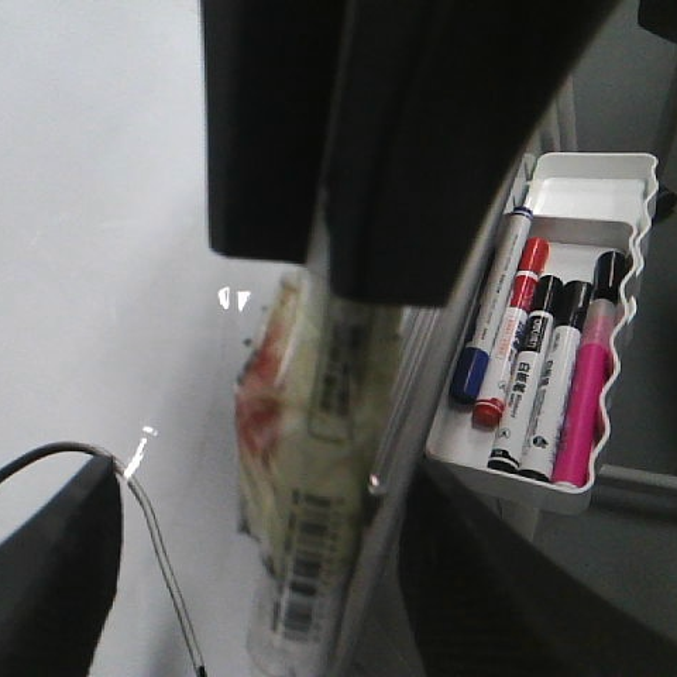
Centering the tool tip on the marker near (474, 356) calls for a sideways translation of 13 cm right.
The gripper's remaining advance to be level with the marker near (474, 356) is 29 cm.
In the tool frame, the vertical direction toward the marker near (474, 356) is down.
